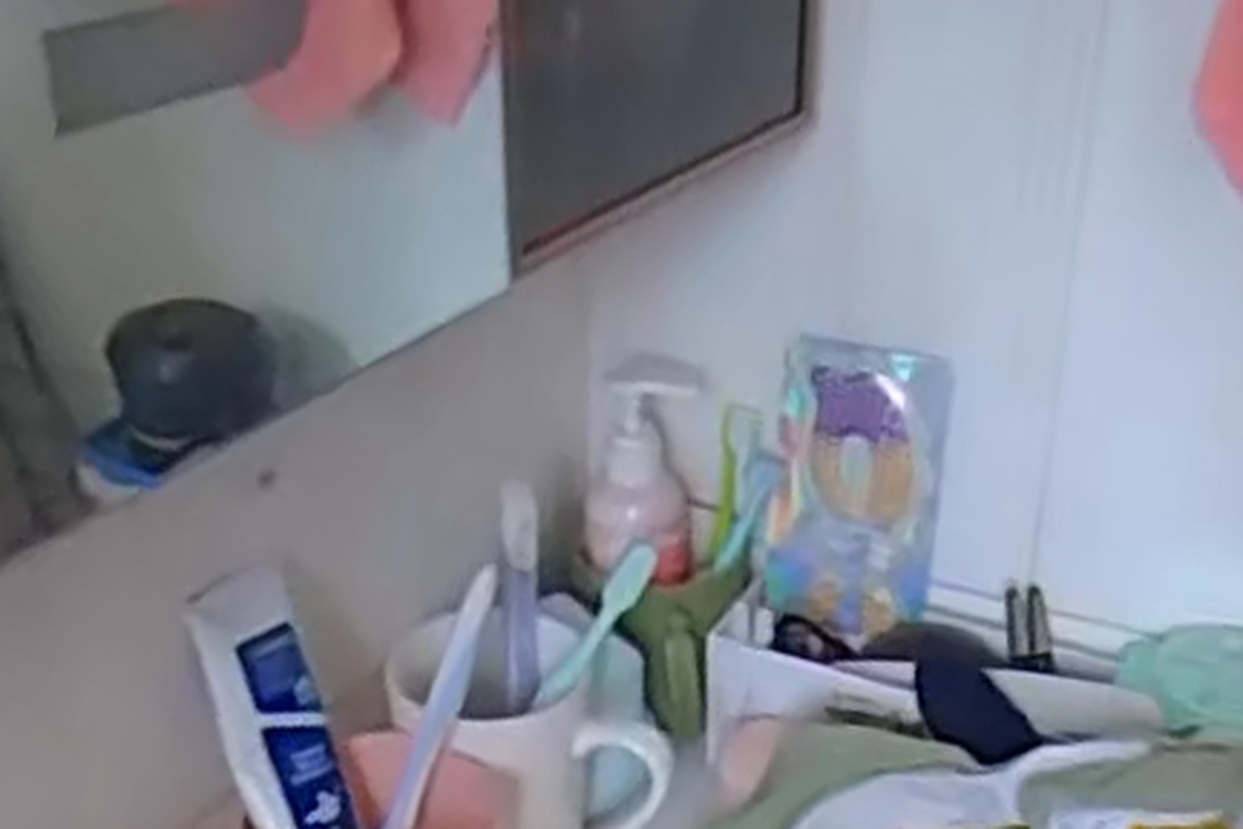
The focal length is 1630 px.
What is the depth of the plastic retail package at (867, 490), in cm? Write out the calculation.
Edges: (877, 344), (841, 638)
Real span ≈ 13.9 cm
Apparent span = √((877 - 841)² + (638 - 344)²) = 296 px
Distance from the camera = focal length × real span / apparent span = 1630 × 13.9 / 296 = 76.5 cm
